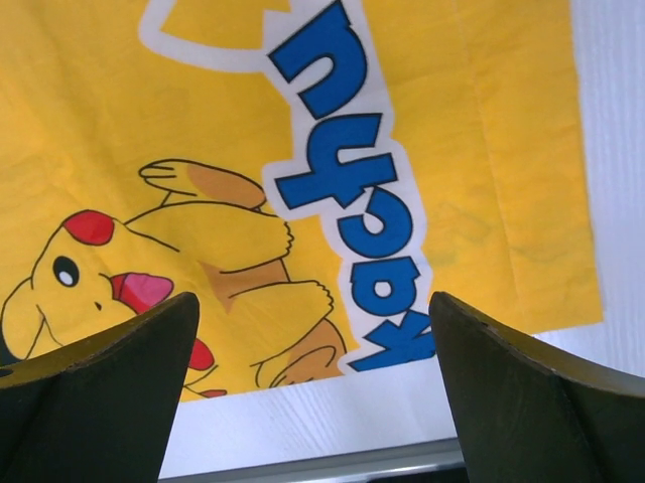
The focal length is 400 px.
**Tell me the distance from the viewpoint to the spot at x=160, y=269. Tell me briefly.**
0.272 m.

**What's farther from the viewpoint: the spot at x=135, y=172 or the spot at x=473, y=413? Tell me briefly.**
The more distant is the spot at x=135, y=172.

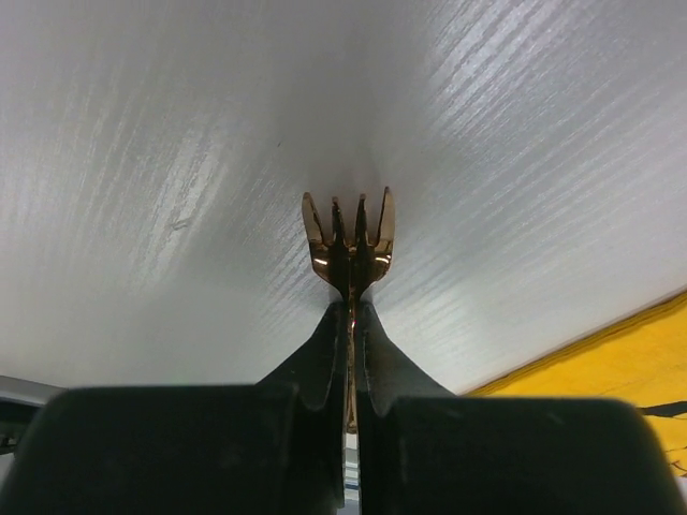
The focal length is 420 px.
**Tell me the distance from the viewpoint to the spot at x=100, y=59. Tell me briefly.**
0.079 m.

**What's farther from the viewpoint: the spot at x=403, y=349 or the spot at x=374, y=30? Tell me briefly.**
The more distant is the spot at x=403, y=349.

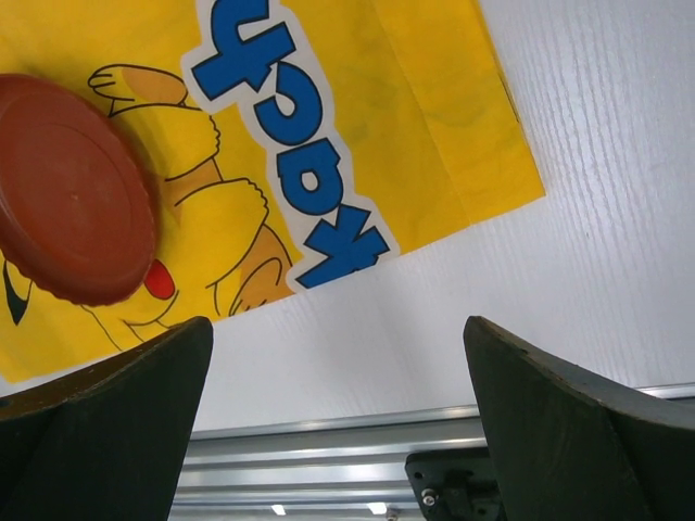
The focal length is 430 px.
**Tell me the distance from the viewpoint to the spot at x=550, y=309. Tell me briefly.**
0.265 m.

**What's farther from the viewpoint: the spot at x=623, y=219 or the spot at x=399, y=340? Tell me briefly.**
The more distant is the spot at x=399, y=340.

